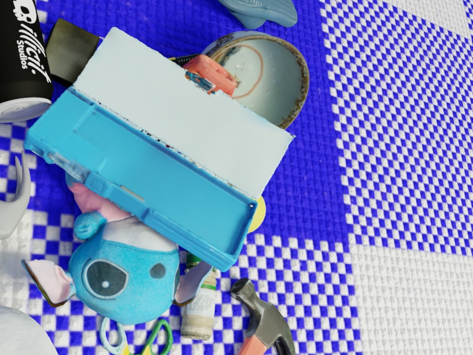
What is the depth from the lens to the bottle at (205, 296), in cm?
65.6
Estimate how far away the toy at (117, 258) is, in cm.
59.2
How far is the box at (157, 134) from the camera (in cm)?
59.4
